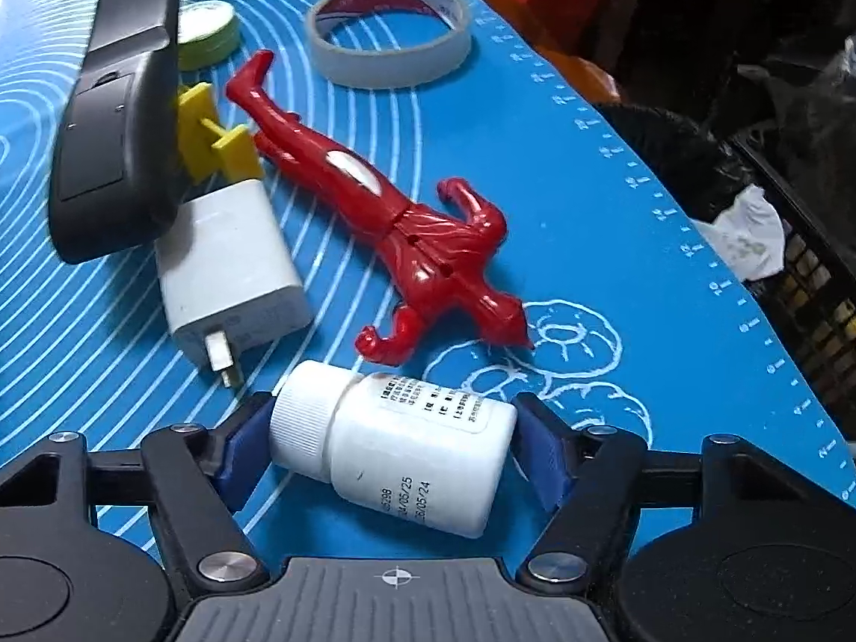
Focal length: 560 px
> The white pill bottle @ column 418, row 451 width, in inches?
Approx. 1.4 inches
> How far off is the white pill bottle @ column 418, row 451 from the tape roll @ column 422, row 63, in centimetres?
Approx. 19.3 centimetres
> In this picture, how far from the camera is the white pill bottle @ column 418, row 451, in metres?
Approx. 0.131 metres
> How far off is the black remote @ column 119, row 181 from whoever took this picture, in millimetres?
Approx. 159 millimetres
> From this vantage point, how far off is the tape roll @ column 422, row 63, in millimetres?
Approx. 257 millimetres
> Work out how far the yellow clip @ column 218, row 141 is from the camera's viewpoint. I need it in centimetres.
Approx. 19.8 centimetres
